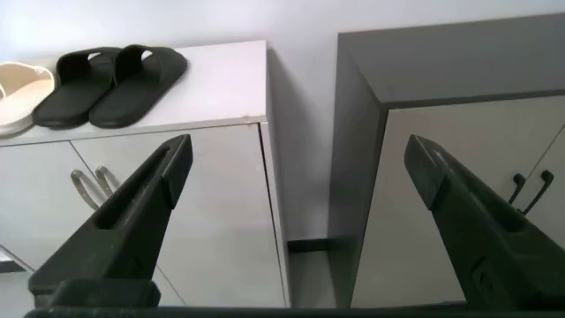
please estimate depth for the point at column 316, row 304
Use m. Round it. It's 0.81m away.
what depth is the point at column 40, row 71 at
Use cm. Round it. 45cm or so.
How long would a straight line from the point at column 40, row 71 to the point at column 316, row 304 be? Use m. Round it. That's roughly 0.81m.
